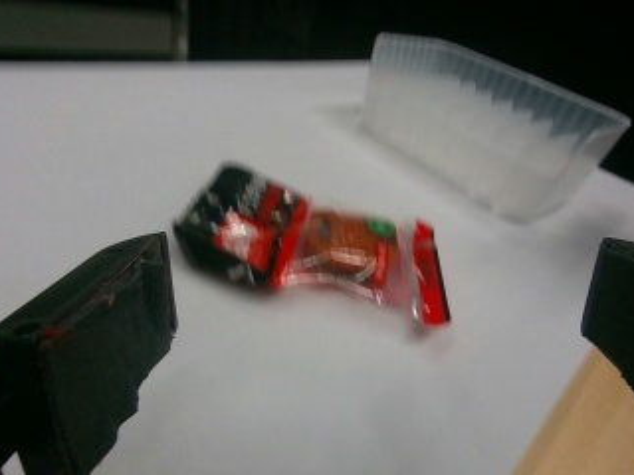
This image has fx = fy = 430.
sensor-to-point at <419, 70> distance:
498 mm
3D distance between the point at <419, 70> and the point at <401, 272>:
329 mm
the point at <561, 60> z-depth:
720 mm
the point at <0, 52> camera distance:
1460 mm
how much farther the point at <417, 351> is than the point at <260, 420>:
48 mm
the point at <434, 432> z-depth:
188 mm
the point at <401, 272> range from camera:
261 mm
